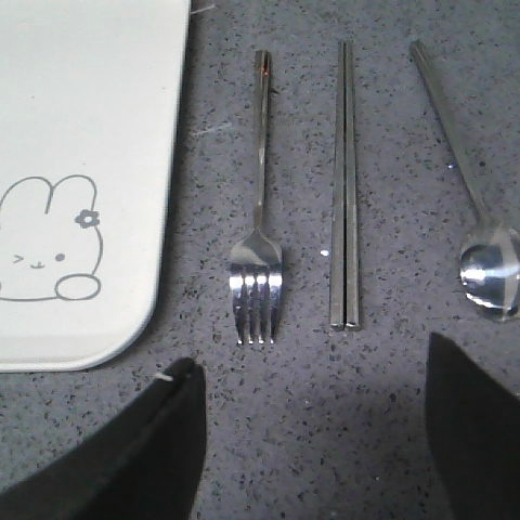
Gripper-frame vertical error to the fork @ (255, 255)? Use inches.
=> 0.9 inches down
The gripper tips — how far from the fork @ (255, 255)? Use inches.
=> about 5.7 inches
